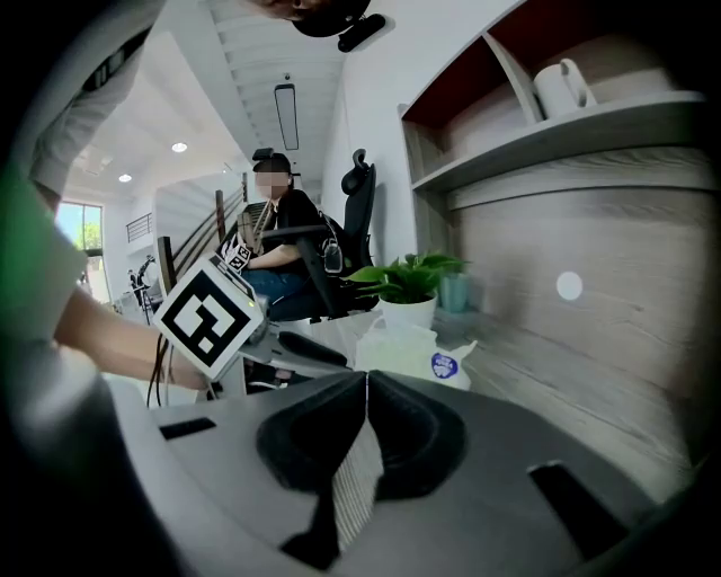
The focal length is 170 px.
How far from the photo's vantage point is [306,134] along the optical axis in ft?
6.687

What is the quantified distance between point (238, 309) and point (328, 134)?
3037mm

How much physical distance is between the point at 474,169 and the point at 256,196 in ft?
22.165

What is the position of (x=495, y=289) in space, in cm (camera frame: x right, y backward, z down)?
(31.1, -35.4, 0.3)

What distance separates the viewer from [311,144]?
2.316 metres

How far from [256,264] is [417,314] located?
685mm

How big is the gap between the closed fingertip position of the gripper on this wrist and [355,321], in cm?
34.9

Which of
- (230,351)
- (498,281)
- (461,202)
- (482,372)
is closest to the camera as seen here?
(230,351)

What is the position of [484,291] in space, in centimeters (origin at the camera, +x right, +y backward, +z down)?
(30.4, -38.5, 0.9)

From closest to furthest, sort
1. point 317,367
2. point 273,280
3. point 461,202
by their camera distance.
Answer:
point 317,367
point 461,202
point 273,280

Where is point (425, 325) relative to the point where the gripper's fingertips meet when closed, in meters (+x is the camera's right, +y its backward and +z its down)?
(0.109, -0.174, 0.011)

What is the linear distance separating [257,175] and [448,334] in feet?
3.376

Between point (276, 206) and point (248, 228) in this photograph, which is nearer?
point (276, 206)

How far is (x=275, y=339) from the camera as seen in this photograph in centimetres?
15.9

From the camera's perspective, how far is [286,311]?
25.72 inches

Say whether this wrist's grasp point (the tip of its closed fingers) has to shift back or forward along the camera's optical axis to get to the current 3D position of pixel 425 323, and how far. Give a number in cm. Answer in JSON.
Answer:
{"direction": "forward", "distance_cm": 17.3}

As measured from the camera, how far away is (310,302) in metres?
0.690

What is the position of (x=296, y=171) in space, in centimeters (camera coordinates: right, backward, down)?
(-149.8, -313.3, -251.5)

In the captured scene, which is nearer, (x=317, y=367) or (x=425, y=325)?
(x=317, y=367)

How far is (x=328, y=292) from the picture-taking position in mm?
621

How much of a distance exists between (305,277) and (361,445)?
0.692 m

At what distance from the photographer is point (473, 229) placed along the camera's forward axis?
1.252 ft

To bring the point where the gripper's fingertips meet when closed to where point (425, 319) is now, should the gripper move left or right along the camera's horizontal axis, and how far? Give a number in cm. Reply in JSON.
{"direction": "right", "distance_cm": 10.7}

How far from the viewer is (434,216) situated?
424mm

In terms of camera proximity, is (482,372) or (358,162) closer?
(482,372)

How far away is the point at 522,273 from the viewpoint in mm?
281

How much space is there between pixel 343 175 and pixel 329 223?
1095 millimetres
